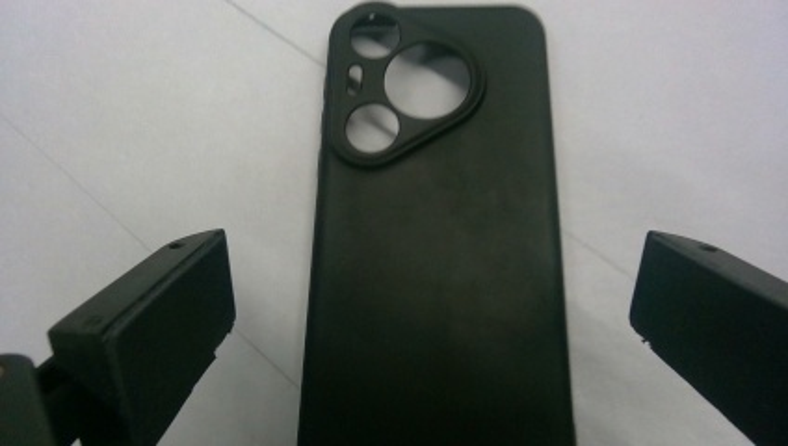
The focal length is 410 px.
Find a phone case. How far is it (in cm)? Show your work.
Pixel: (437, 270)
Endpoints: (315, 223), (558, 223)
Size in the image = 558 − 315 = 243 px
True size ≈ 7.7 cm
Distance = focal length × true size / size in the image = 410 × 7.7 / 243 = 13.0 cm
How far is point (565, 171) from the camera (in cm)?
13.9
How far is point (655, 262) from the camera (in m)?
0.084
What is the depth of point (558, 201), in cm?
13.0
